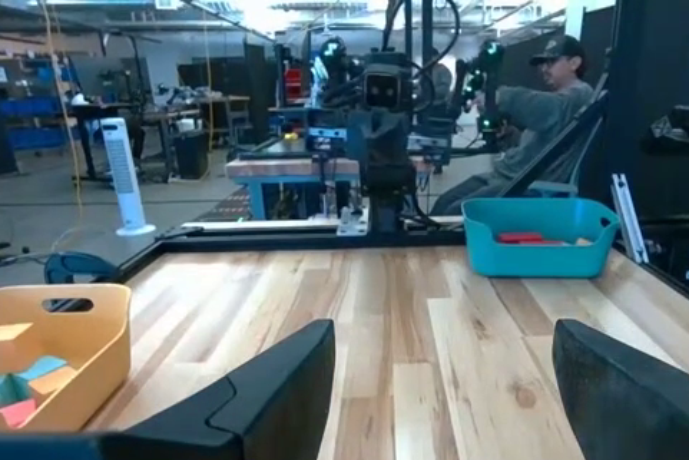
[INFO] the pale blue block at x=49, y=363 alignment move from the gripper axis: Left 30.6 cm, down 15.2 cm
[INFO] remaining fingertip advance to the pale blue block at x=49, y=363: 23.0 cm
